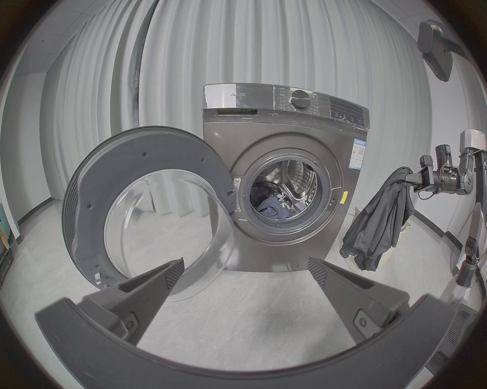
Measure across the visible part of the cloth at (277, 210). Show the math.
Physical size ≈ 14.9 cm
Edges: (262, 202), (289, 217)
Apparent size = √((289 − 262)² + (217 − 202)²) = 31 px
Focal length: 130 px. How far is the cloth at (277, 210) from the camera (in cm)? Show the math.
Distance from the camera = focal length × physical size ÷ apparent size = 130 × 14.9 ÷ 31 = 62.5 cm
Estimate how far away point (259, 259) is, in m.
0.61
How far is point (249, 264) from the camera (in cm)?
63.0
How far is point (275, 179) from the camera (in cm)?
74.3
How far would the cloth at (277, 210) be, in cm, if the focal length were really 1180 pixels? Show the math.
Distance from the camera = focal length × physical size ÷ apparent size = 1180 × 14.9 ÷ 31 = 567.2 cm
